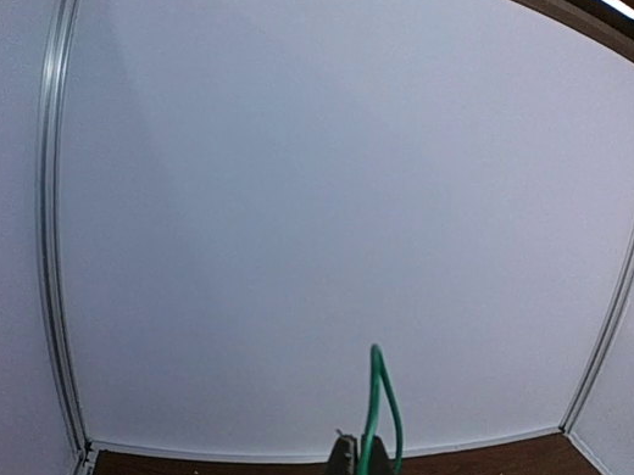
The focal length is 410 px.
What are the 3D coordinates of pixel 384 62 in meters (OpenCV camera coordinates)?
(0.102, -0.275, 0.598)

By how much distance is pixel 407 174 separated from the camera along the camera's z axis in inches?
25.80

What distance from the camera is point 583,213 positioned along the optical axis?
737 mm

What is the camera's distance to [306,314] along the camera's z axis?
0.694 metres

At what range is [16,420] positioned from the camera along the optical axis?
0.454 meters

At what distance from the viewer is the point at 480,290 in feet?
2.427

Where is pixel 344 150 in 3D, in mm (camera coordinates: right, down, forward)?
(42, -136, 629)

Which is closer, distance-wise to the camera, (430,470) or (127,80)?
(127,80)

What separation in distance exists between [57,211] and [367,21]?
57.5 centimetres

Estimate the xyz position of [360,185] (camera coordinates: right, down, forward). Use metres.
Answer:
(0.069, -0.083, 0.648)

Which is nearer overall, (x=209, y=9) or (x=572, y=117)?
(x=209, y=9)

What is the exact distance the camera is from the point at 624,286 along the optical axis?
79.1 cm

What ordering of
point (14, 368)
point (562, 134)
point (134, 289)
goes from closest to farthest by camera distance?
point (14, 368)
point (134, 289)
point (562, 134)

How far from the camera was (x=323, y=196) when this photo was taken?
25.35 inches

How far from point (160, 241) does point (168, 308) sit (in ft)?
0.379

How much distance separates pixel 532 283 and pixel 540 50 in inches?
18.29

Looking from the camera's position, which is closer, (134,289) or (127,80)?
(127,80)

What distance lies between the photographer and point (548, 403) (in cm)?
87.2

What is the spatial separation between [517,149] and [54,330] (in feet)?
2.897

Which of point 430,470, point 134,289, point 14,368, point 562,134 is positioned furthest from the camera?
point 430,470

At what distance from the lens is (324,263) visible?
0.674 m

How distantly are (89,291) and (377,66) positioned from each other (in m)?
0.597

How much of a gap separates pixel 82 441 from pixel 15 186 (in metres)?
0.521
